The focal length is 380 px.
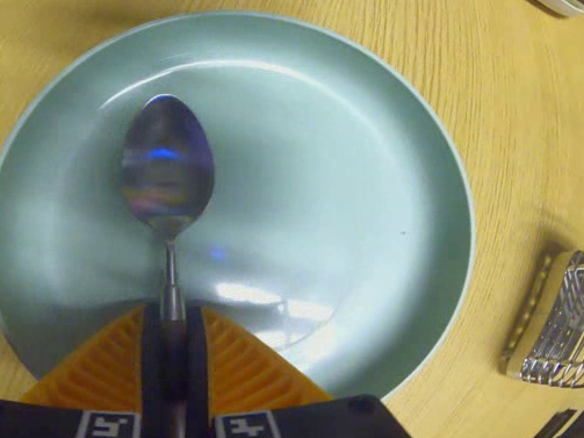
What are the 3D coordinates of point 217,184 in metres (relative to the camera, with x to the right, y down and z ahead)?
(-0.031, -0.017, 0.159)

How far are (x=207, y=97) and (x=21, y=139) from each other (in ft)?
0.273

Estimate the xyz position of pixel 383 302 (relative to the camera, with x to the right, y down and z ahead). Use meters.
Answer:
(0.044, 0.044, 0.168)

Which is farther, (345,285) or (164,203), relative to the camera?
(345,285)

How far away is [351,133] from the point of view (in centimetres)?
17.3

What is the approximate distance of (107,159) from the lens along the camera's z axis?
5.60 inches

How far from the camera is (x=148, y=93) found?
147 millimetres

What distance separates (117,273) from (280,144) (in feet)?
0.309

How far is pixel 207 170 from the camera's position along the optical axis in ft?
0.465

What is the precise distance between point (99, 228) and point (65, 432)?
104mm

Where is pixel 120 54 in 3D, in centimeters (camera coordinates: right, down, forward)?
(-6.8, -7.7, 13.0)

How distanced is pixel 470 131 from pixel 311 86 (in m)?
0.105

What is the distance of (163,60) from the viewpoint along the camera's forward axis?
0.477ft

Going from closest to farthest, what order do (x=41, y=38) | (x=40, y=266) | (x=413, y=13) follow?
(x=40, y=266) → (x=41, y=38) → (x=413, y=13)

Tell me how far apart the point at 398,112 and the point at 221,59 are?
8.9 cm

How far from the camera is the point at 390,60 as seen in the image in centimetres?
19.6

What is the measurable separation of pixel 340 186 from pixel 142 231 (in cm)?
8.9

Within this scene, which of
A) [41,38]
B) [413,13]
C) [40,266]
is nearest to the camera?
[40,266]

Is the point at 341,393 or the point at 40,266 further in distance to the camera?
the point at 341,393

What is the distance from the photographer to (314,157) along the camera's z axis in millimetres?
169

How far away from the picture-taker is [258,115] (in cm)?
16.4

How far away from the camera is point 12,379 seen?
13.1cm

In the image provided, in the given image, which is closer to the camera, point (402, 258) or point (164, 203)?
point (164, 203)
